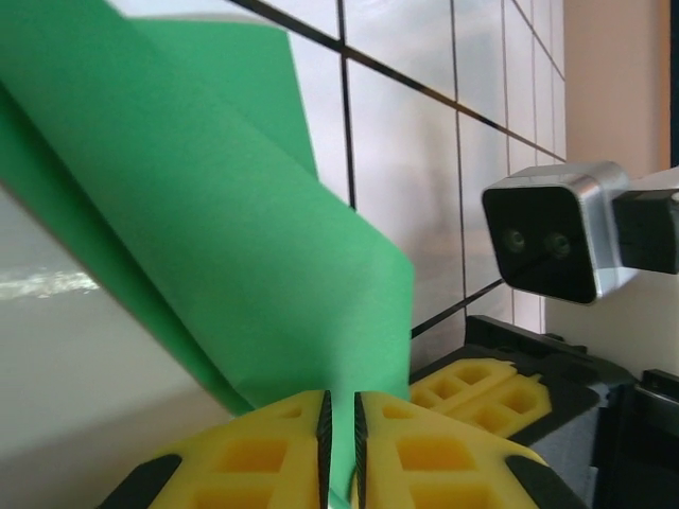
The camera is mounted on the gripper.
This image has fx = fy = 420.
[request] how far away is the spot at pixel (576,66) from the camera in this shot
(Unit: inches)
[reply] about 22.1 inches
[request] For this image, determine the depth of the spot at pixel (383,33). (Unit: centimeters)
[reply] about 15.0 centimeters
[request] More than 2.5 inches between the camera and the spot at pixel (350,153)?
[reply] yes
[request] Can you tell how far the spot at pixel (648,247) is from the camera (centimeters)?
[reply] about 12.1 centimeters
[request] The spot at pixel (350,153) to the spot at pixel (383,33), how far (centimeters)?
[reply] about 5.2 centimeters
